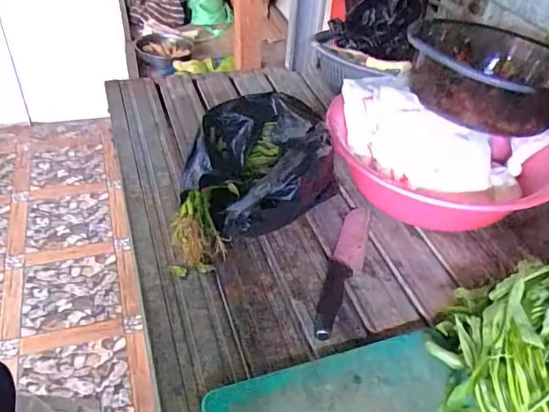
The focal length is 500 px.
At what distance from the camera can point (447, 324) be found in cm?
61.1

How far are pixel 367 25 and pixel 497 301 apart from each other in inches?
25.57

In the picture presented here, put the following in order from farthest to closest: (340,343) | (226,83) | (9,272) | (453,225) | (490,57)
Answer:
1. (9,272)
2. (226,83)
3. (490,57)
4. (453,225)
5. (340,343)

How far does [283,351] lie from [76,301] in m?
1.328

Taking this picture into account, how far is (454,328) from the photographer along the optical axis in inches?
23.41

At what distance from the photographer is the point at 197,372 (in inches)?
21.48

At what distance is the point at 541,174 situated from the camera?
2.525 feet

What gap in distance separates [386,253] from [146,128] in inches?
18.39

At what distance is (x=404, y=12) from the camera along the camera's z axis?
37.51 inches

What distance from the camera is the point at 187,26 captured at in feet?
6.831

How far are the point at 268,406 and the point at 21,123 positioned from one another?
2.280 metres

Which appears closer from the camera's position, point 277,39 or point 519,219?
point 519,219

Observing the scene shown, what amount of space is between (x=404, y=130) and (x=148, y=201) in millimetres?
413

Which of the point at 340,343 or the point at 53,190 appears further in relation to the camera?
the point at 53,190

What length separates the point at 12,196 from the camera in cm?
200.6

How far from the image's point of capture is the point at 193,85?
1043mm

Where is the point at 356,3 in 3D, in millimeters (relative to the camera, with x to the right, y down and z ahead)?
(159, -388, 988)

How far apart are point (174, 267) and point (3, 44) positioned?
2.047 metres

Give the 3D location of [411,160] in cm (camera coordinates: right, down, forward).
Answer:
(21.4, -6.9, 78.6)

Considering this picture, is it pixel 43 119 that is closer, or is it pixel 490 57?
pixel 490 57

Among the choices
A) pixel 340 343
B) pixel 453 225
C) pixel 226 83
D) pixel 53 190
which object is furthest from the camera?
pixel 53 190

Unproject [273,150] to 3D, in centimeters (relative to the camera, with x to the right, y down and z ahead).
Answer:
(-0.2, -9.1, 82.9)

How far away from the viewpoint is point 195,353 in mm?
563
